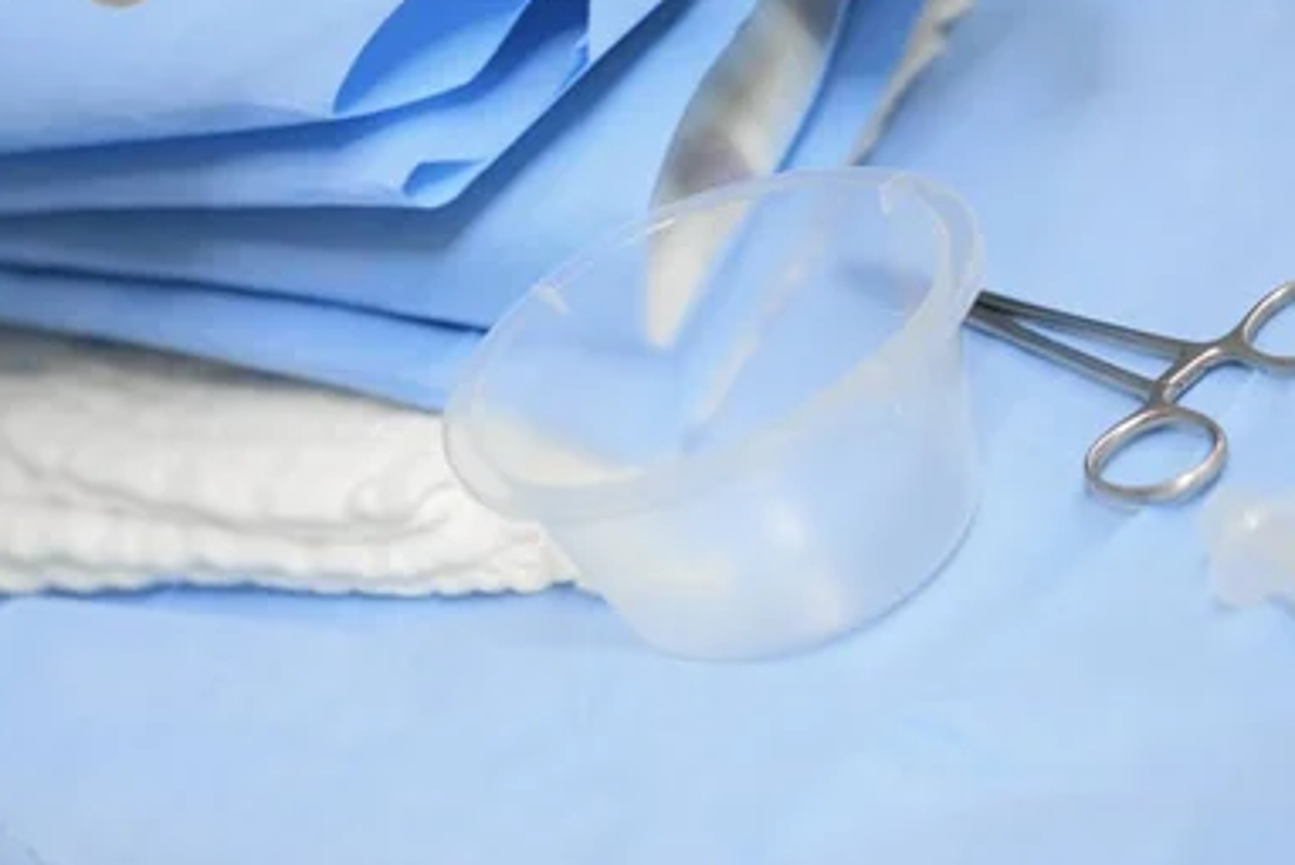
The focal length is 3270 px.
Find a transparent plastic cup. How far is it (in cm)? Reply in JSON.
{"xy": [744, 408], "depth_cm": 55.2}
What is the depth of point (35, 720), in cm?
54.3
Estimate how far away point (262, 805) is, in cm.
51.0
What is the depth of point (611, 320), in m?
0.553
